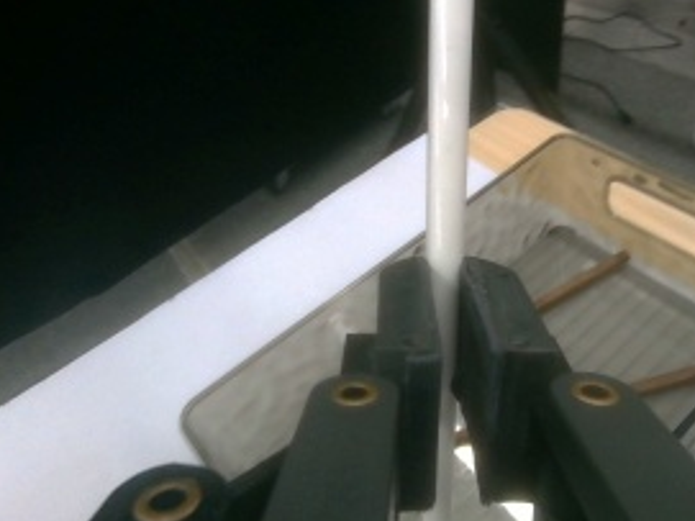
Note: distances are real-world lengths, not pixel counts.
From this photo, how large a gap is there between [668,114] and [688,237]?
1.40 metres

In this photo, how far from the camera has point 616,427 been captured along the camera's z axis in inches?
2.31

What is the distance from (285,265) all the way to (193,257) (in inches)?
43.25

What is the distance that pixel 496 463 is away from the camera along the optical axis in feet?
0.24

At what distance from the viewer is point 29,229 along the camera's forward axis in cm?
117.5

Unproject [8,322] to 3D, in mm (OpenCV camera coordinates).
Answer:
(-734, 135, 1274)

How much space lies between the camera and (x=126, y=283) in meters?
1.45

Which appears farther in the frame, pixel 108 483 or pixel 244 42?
pixel 244 42

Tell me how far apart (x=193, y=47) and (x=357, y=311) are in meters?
1.01

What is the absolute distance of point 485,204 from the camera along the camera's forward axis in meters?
0.31

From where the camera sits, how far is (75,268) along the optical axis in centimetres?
128.9

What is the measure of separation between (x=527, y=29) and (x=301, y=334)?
1.46 metres

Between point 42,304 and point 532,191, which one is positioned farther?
point 42,304

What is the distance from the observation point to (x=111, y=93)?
43.57 inches

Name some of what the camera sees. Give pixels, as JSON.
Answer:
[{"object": "white chopstick", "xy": [447, 111]}]

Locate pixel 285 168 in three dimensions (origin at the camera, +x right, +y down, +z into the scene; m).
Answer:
(-0.155, -0.238, 1.460)

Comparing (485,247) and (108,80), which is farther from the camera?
(108,80)

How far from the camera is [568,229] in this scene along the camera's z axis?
1.193ft
